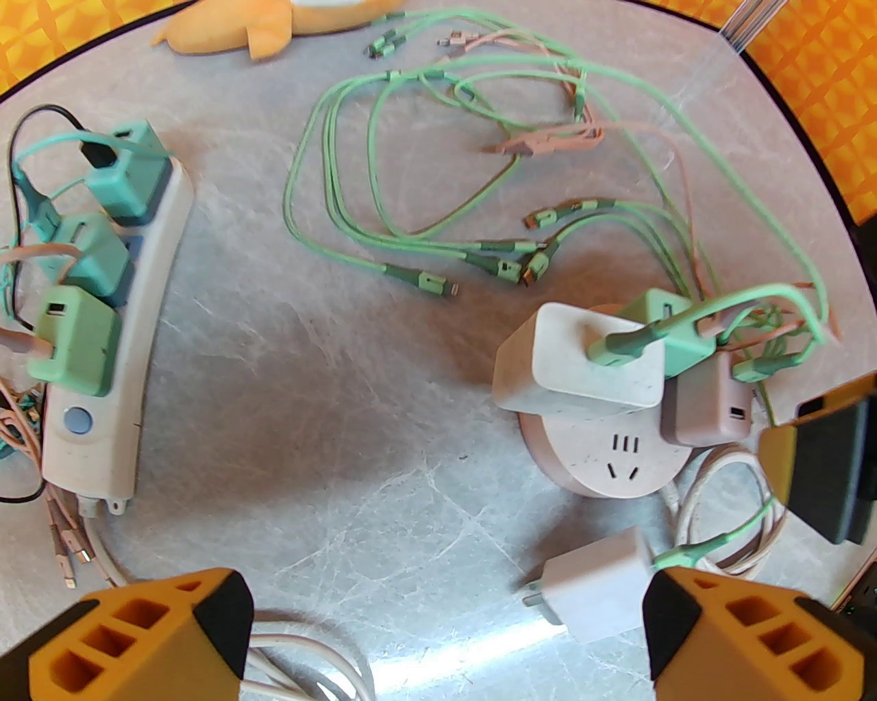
closer to the fingers: the power strip at (158, 288) or the plush toy at (233, 27)
the power strip
